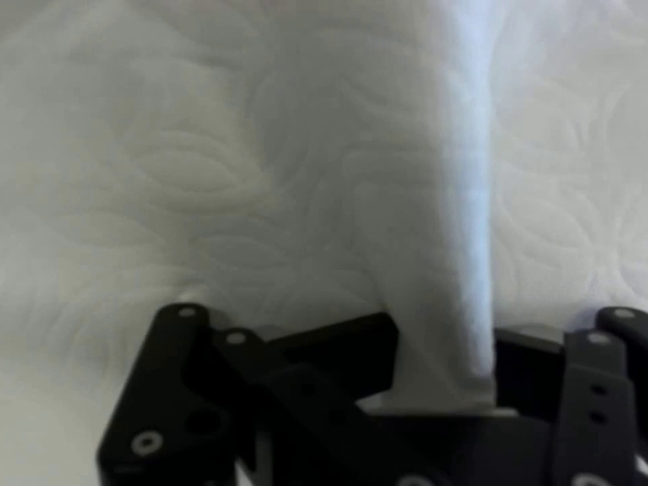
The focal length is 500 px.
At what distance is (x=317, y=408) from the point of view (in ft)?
0.279

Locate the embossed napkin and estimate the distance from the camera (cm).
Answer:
(137, 175), 12.4 cm

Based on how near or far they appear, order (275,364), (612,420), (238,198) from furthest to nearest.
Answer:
(238,198) → (275,364) → (612,420)

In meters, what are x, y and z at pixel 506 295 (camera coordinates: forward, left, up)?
(0.141, -0.050, -0.014)

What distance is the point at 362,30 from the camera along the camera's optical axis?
0.114 metres

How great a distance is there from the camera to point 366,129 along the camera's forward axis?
12.1 cm

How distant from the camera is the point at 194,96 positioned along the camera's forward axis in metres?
0.120

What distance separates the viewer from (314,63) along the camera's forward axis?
0.386 ft

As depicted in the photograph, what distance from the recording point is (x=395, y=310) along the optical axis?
134 millimetres

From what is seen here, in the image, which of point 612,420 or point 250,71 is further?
point 250,71

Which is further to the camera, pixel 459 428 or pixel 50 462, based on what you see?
pixel 50 462

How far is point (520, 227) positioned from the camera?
0.134 meters

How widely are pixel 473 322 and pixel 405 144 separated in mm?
47

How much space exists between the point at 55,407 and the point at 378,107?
0.416 feet

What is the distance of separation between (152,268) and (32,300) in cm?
3.5

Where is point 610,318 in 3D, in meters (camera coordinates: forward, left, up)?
(0.125, -0.069, -0.018)

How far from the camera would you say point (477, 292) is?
12.7 cm
